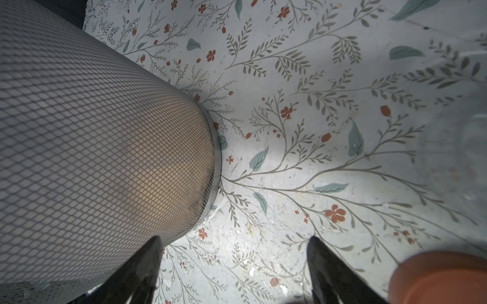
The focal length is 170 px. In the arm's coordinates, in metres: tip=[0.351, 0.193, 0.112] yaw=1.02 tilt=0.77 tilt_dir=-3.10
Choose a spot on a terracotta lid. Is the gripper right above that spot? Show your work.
Terracotta lid: pixel (438, 277)
Where the gripper would land: (281, 213)
Error right in the image ≈ 0.108 m
Error up in the image ≈ -0.023 m
Image right, in the arm's axes = (cos(yaw), sin(yaw)) = (cos(1.02), sin(1.02)) = (0.523, 0.852)
Image up, in the arm's axes = (-sin(yaw), cos(yaw)) = (-0.852, 0.523)
Move = error right × image right + error up × image up = 0.108 × (0.523, 0.852) + (-0.023) × (-0.852, 0.523) = (0.076, 0.080) m
New position = tip + move = (0.351, 0.193) + (0.076, 0.080) = (0.427, 0.273) m
Length of the move = √(0.076² + 0.080²) = 0.110 m
Lined up (within 0.02 m)? 0.110 ≥ 0.02, so no
